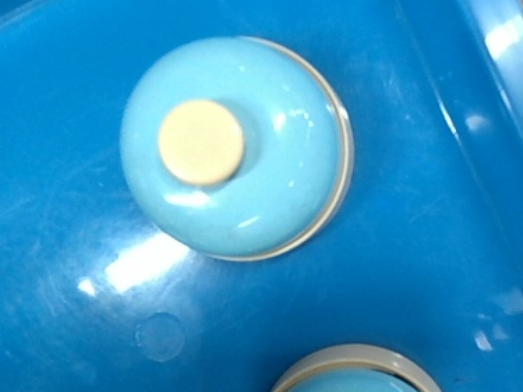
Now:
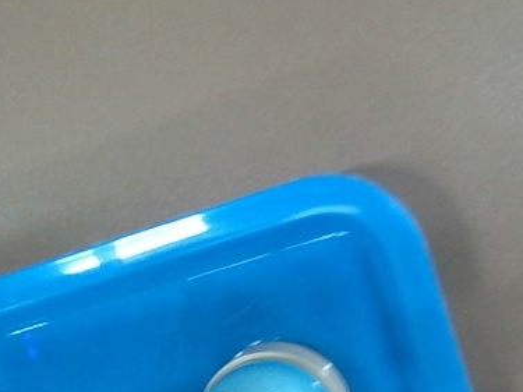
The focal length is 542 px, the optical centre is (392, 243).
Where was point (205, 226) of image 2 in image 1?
out of view
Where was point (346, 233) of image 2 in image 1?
out of view
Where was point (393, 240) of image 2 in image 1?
out of view
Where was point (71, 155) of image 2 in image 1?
out of view
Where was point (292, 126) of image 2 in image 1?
out of view
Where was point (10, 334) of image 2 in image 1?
out of view
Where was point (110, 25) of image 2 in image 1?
out of view
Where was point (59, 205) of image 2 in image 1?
out of view
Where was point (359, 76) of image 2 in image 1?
out of view
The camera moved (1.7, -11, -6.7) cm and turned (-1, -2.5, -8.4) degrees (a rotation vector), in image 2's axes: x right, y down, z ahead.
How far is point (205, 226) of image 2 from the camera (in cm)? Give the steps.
Match in image 1: out of view, so can't triangulate
Depth: about 19.3 cm
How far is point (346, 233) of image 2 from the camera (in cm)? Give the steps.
Match in image 1: out of view, so can't triangulate
Depth: about 22.2 cm
